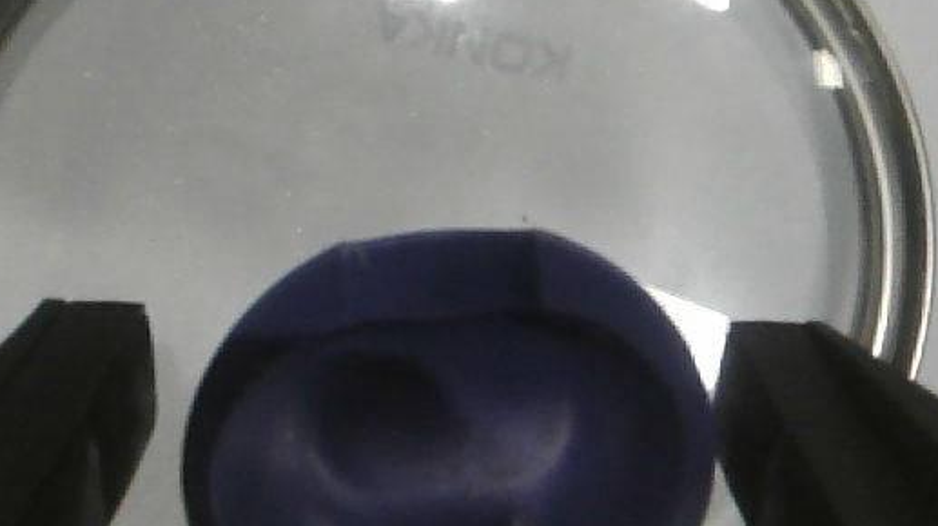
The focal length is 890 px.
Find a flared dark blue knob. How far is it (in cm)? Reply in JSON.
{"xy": [456, 448], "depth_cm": 10.7}
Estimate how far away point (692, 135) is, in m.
0.16
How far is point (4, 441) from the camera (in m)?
0.08
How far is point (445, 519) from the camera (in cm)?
10.8
